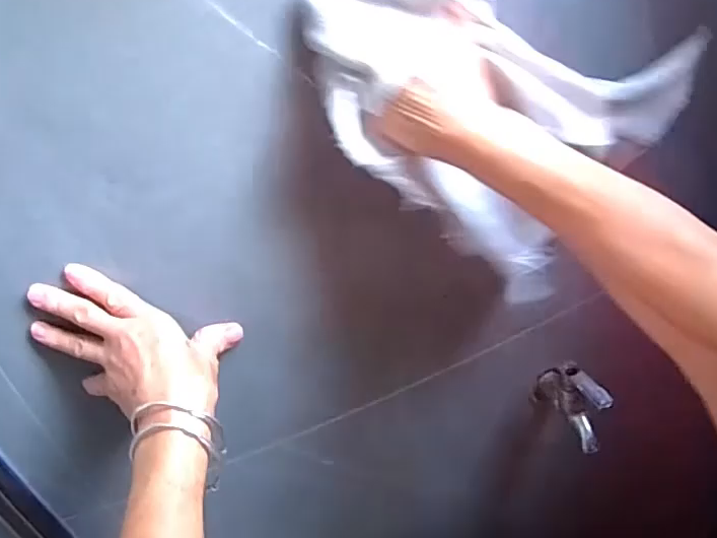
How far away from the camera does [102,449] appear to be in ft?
1.652

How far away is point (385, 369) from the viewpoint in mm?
538

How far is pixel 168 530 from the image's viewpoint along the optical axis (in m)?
0.318

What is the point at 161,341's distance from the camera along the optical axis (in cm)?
40.5

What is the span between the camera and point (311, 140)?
44.3 cm

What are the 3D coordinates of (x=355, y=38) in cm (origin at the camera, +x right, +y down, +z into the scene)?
(-0.2, -14.3, 37.1)

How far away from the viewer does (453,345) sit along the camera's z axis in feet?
1.785

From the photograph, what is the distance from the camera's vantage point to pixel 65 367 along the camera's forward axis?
0.457 metres

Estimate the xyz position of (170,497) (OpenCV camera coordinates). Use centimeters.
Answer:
(-10.7, 13.3, 33.2)

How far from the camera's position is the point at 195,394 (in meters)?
0.388

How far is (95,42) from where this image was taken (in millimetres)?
369

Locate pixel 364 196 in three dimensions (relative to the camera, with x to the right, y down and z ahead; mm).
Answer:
(5, -54, 467)
